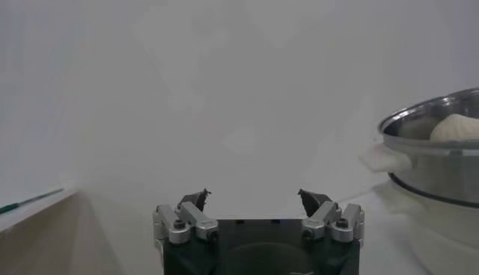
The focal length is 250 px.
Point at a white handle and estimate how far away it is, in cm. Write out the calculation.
Pixel: (382, 160)
Endpoints: (358, 158), (409, 158)
Apparent size = 409 − 358 = 51 px
True size ≈ 6.8 cm
Depth = focal length × true size / apparent size = 250 × 6.8 / 51 = 33.3 cm
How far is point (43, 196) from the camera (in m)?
0.576
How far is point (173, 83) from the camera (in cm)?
57.3
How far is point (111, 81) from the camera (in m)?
0.567
